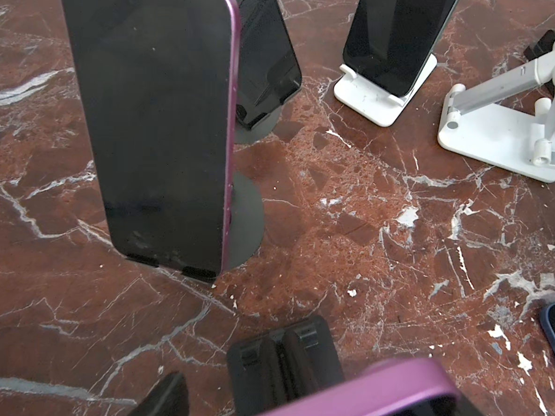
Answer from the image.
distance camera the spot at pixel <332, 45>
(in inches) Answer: 13.2
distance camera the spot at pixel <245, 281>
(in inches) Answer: 9.2
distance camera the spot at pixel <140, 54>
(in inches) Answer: 5.3
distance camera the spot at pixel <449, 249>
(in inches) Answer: 9.4
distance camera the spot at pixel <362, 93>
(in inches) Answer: 11.5
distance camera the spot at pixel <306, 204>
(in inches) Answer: 10.2
